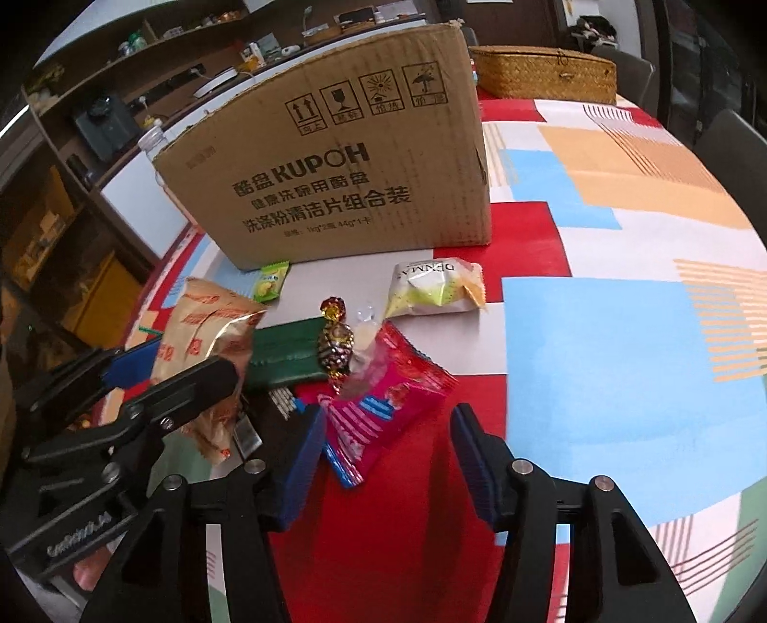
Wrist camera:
- Which has less clearance from the photo's top edge, the pale wrapped cake or the red packet at (383,408)?
- the pale wrapped cake
- Cutting away the image from the bottom up, is the pale wrapped cake gone before the red packet at (383,408)?
- no
